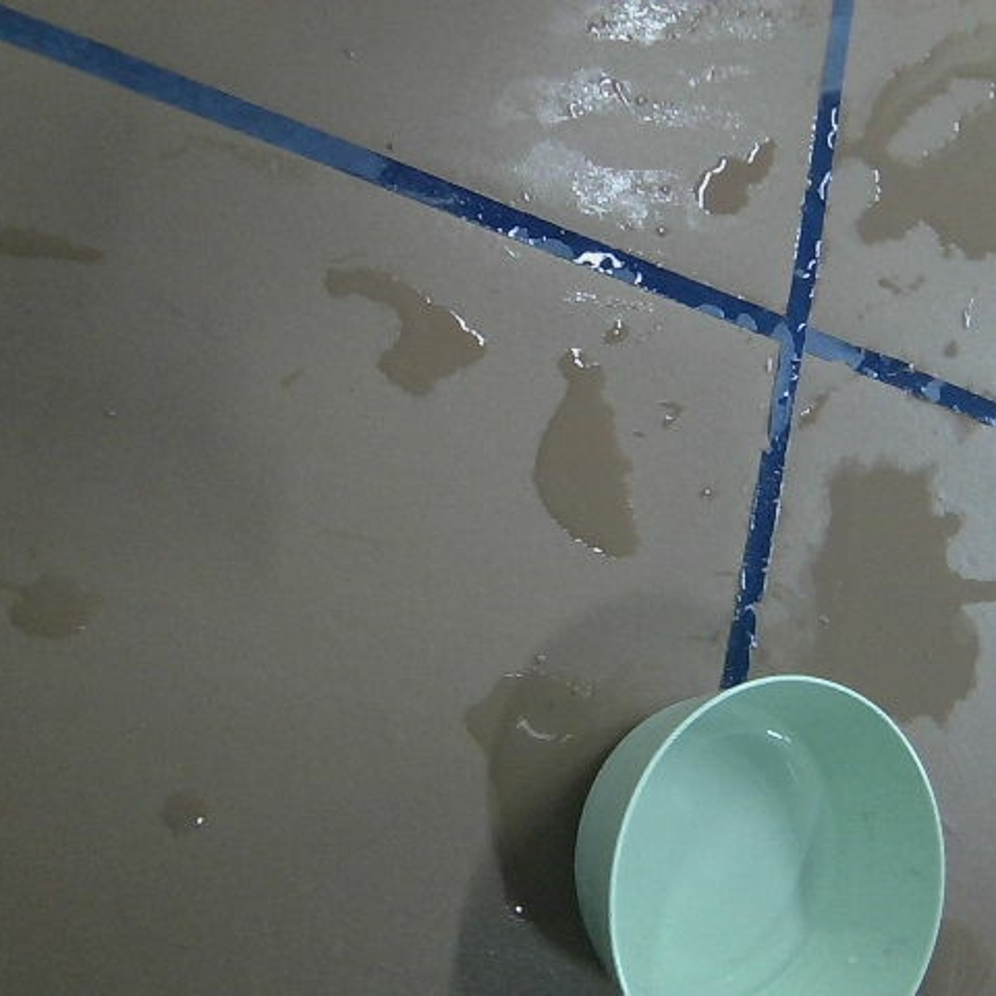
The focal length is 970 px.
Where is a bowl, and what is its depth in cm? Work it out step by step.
Location: (760, 851)
Endpoints: (579, 836), (941, 836)
Span in pixels = 941 - 579 = 362 px
Real span ~ 11.7 cm
Depth = focal length * real span / span in pixels = 970 * 11.7 / 362 = 31.4 cm
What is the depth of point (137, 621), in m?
0.260
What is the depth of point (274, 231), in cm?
28.1
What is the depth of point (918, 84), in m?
0.383
